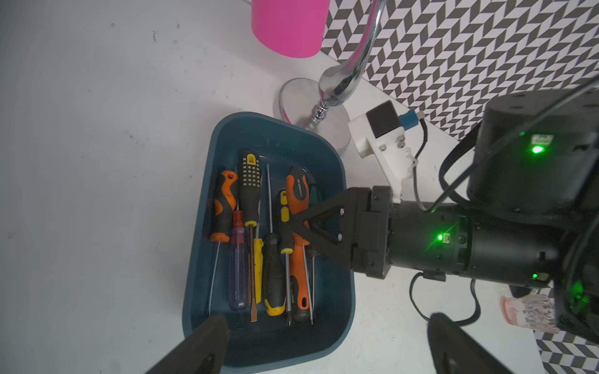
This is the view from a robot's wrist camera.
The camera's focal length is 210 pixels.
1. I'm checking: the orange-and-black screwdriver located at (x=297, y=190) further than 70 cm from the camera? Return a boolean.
False
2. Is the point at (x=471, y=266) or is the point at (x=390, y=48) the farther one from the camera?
The point at (x=390, y=48).
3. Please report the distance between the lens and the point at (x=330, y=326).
23.6 cm.
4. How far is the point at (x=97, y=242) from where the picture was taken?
19.8 cm.
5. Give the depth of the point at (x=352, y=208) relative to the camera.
18.2 cm.
